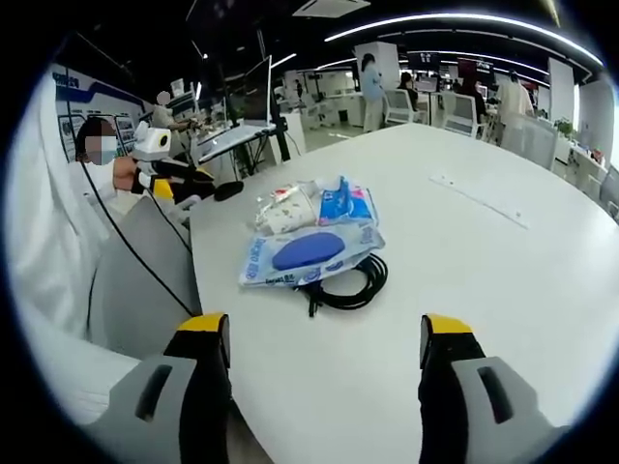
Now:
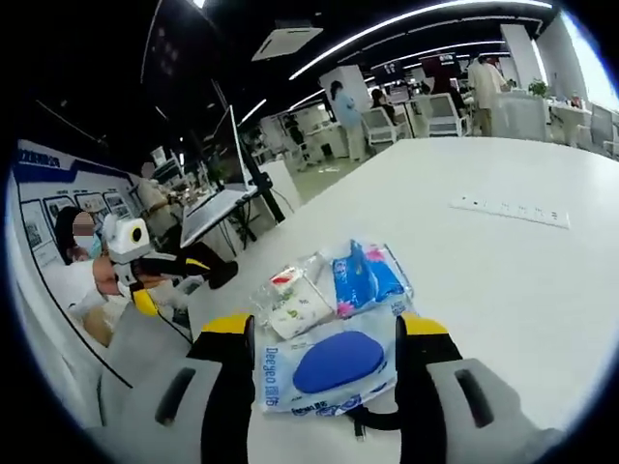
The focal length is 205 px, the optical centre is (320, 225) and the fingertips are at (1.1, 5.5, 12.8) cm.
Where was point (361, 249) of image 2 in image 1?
[347, 186]
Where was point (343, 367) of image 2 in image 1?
[312, 252]
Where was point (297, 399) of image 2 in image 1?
[271, 273]
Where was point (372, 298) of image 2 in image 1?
[346, 212]
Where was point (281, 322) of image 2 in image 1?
[275, 217]
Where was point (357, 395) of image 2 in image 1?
[318, 270]
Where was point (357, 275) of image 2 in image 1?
[340, 201]
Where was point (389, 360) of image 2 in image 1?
[347, 248]
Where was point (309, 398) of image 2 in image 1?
[280, 272]
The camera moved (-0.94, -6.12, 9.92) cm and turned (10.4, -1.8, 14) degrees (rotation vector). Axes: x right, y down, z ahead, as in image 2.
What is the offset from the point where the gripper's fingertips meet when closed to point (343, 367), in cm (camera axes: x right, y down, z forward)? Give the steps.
In image 1: (312, 252)
Lens distortion: too large to triangulate
Depth ≈ 17.6 cm
Right of the camera ≈ 2.4 cm
Down from the camera ≈ 15.1 cm
From the fingertips = (right, down, depth) − fingertips = (2.4, 15.1, 17.6) − (1.1, 5.5, 12.8) = (1.3, 9.6, 4.8) cm
Between the fingers? no
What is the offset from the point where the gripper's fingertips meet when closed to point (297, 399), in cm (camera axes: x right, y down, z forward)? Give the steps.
In image 1: (271, 273)
Lens distortion: too large to triangulate
Depth ≈ 16.3 cm
Right of the camera ≈ -2.6 cm
Down from the camera ≈ 19.4 cm
From the fingertips = (right, down, depth) − fingertips = (-2.6, 19.4, 16.3) − (1.1, 5.5, 12.8) = (-3.7, 13.9, 3.5) cm
Between the fingers? no
